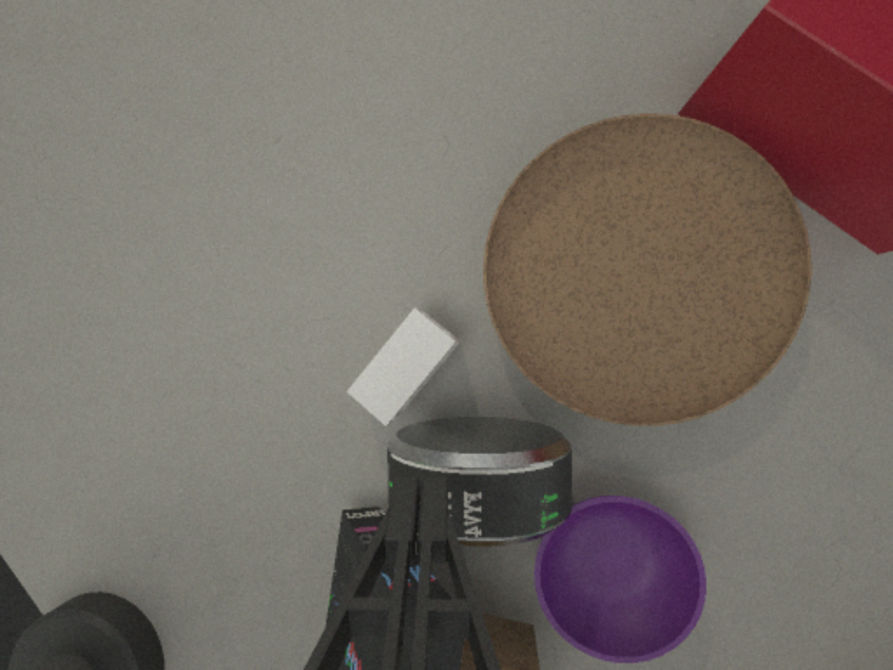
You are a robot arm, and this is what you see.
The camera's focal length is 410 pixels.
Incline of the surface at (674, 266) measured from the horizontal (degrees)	0
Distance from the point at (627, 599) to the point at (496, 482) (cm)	13.7
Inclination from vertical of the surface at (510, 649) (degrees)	0
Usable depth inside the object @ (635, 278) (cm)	1.6
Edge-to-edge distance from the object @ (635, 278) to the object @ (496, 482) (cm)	1.4
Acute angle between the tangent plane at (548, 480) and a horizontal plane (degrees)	43
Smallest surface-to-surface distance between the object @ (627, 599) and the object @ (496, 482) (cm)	1.1
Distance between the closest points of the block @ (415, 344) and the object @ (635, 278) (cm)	2.1
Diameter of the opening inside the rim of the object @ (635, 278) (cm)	15.6
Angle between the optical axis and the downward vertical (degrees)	7
